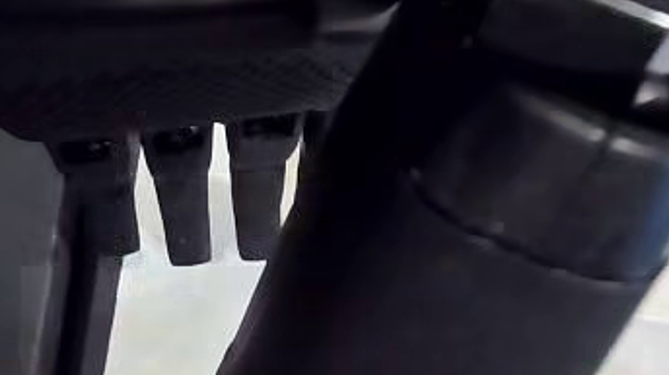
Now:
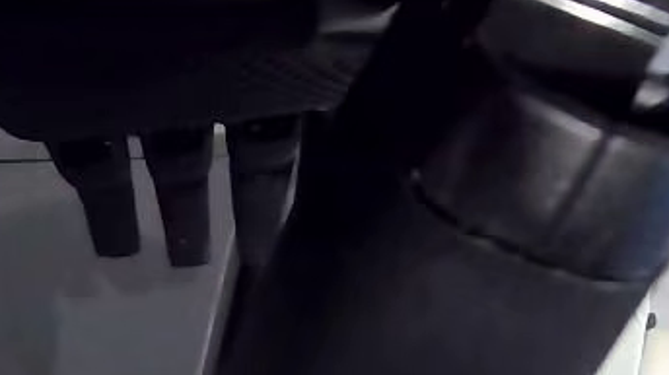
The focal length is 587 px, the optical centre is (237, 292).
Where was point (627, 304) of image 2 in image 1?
on the gripper
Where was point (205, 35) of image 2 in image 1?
on the gripper
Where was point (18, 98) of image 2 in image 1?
on the gripper
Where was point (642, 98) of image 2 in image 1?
on the gripper
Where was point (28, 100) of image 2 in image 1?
on the gripper
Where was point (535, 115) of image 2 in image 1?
on the gripper
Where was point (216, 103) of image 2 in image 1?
on the gripper
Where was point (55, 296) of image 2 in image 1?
out of view
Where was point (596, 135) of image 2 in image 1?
on the gripper
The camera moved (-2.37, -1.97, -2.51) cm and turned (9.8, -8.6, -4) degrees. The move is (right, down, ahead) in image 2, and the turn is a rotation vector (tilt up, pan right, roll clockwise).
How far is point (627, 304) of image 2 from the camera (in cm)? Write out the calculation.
Match in image 1: it moves with the camera, so can't triangulate
Depth ≈ 5.1 cm
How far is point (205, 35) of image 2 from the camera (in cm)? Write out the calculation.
Match in image 1: it moves with the camera, so can't triangulate
Depth ≈ 6.6 cm
